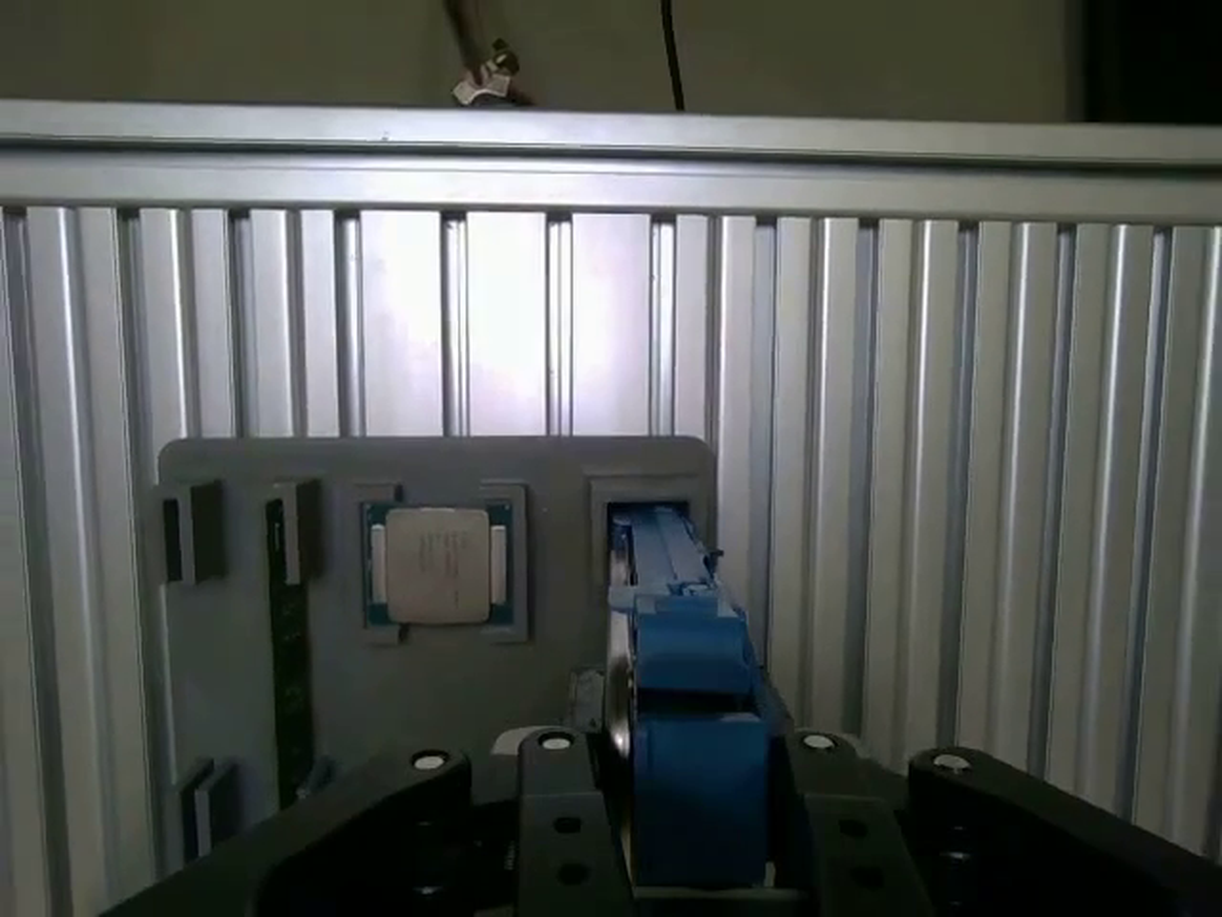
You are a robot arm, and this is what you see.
Operator: Teleop here, how wide is the small silver chip so I can set the jaws? In centimeters, please.
Robot: about 3.7 centimetres
Operator: I want to know how far the small silver chip is from the camera. In centimeters, please.
Robot: about 26.9 centimetres
